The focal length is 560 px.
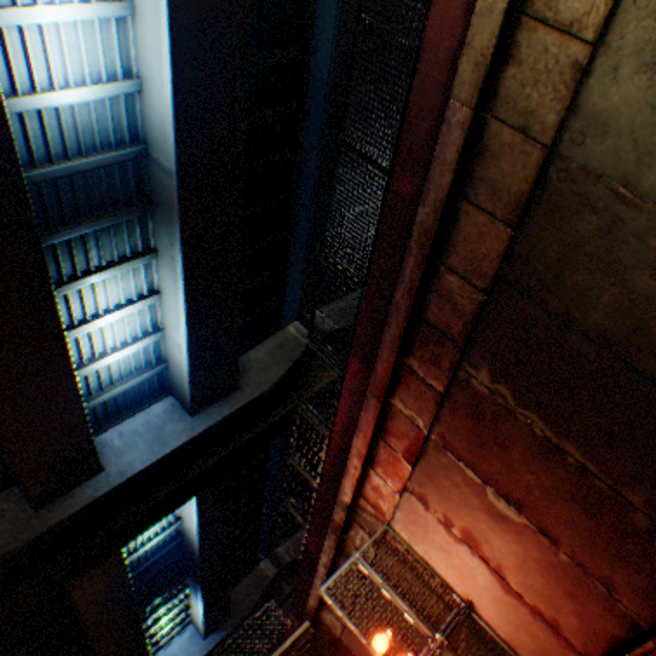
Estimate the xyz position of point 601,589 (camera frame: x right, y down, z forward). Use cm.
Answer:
(450, 426, 890)

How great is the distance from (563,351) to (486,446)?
9.04 feet

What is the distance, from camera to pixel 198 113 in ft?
44.9

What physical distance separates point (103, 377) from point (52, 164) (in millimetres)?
8055

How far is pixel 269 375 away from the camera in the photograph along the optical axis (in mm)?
23678

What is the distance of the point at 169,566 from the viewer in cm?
3349

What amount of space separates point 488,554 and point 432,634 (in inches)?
88.8

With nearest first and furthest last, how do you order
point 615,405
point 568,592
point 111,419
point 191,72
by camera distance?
point 615,405, point 568,592, point 191,72, point 111,419

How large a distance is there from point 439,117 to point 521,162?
58.1 inches

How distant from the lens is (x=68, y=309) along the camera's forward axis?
56.1 feet

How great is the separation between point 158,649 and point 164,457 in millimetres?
26197

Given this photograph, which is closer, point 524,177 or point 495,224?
point 524,177

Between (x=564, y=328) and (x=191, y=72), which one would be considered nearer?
(x=564, y=328)

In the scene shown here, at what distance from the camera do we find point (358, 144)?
29.0ft

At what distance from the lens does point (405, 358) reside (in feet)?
32.7

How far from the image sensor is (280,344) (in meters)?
24.9

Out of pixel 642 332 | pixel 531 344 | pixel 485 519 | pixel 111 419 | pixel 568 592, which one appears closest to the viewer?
pixel 642 332

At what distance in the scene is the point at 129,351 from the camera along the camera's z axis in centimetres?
1937

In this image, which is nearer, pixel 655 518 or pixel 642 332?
pixel 642 332

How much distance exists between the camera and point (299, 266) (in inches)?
1038

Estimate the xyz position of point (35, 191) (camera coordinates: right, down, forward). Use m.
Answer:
(-6.87, -3.32, 14.14)

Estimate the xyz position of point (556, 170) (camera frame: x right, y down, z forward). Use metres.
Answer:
(2.74, -1.89, 6.24)

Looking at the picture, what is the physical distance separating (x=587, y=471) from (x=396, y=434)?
13.5 feet
